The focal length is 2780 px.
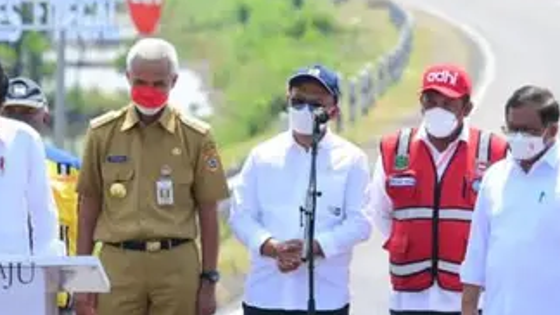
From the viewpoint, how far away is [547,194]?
12.0 m

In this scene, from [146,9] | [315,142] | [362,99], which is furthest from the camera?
[146,9]

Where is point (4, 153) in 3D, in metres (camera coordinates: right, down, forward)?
(-1.19, -0.02, 12.00)

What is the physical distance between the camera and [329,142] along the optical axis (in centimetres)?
1265

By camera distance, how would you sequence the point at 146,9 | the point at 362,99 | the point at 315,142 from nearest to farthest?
the point at 315,142 < the point at 362,99 < the point at 146,9

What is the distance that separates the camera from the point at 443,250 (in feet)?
41.1

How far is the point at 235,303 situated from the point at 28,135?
13647 millimetres

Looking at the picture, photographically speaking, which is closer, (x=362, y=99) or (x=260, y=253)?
(x=260, y=253)

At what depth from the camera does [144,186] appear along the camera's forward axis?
12434mm

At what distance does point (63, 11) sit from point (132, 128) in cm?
5637

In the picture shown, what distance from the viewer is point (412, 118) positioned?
4631 cm

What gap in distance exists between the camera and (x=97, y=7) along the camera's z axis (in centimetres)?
7010

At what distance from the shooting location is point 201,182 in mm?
12487

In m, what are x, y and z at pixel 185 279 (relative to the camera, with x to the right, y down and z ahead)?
(-0.42, 0.55, 12.48)

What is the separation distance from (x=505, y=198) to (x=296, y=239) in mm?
1006

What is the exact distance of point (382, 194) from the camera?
1264 cm

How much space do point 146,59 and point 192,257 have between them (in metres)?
0.93

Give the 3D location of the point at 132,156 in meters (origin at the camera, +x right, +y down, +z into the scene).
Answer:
(-0.66, 0.00, 12.44)

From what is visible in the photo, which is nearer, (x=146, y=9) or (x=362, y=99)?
(x=362, y=99)

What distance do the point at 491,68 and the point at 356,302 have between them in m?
36.6

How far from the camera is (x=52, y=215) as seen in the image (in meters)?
12.1

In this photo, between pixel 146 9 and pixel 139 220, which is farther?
pixel 146 9

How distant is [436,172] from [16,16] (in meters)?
58.4
